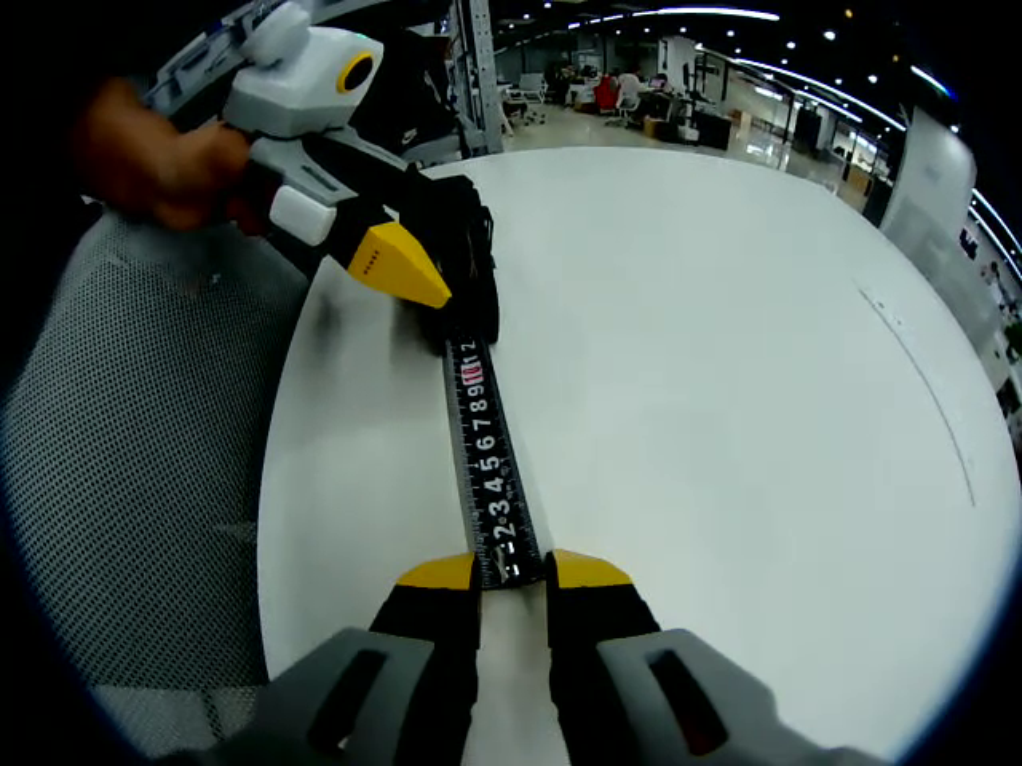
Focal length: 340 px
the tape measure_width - 25 mm
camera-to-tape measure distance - 124 mm
